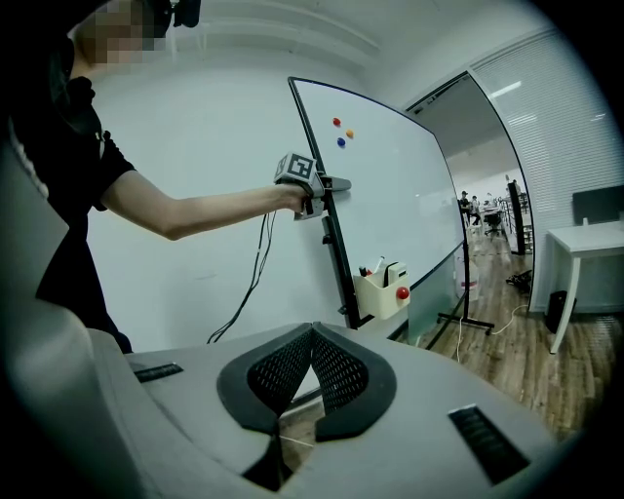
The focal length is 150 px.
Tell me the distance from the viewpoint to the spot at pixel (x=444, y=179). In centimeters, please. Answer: Around 71.1 cm
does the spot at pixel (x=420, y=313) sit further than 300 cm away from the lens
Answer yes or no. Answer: No
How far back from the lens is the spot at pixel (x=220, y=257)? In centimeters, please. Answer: Around 63.7 cm
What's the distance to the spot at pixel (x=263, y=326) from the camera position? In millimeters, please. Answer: Around 696 mm
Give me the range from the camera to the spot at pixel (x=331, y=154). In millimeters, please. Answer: Around 378 mm
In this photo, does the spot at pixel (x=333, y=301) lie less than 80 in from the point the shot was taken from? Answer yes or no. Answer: Yes
